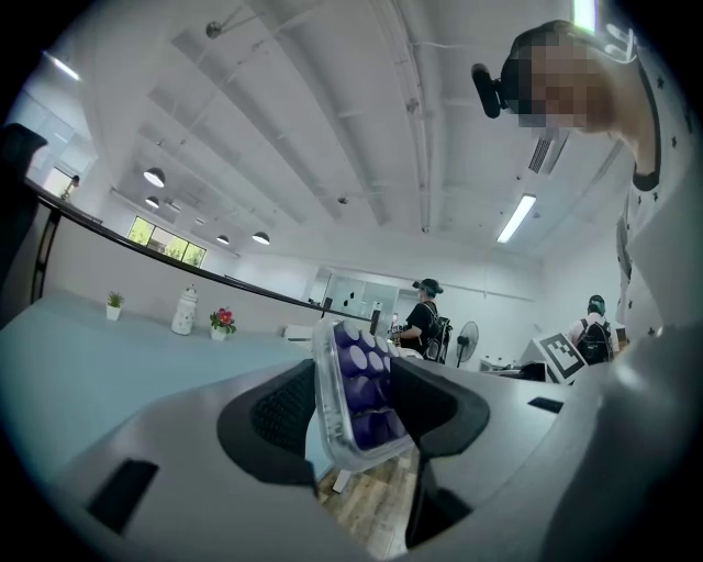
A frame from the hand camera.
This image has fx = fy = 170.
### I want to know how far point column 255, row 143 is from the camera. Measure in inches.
96.8 in

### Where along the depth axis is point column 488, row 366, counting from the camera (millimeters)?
2296 mm

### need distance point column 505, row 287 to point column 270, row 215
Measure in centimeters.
660.9 cm

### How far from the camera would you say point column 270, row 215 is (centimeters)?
485.2 cm

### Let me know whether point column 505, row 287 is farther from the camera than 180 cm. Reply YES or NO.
YES

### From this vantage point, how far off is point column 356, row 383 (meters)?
0.086 m

